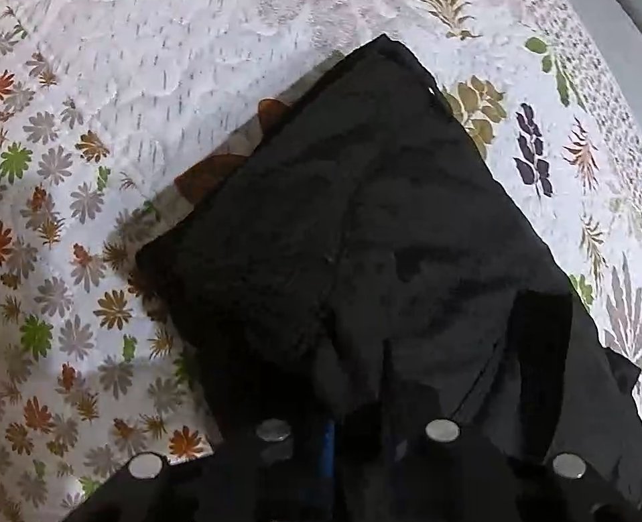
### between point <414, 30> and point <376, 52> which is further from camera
point <414, 30>

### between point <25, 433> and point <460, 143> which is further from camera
point <460, 143>

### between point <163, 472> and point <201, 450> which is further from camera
point <201, 450>

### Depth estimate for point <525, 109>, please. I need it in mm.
315 mm

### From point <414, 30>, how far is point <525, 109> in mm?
137 mm

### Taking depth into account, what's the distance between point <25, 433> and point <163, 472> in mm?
94 mm

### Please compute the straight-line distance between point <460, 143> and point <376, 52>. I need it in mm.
64 mm

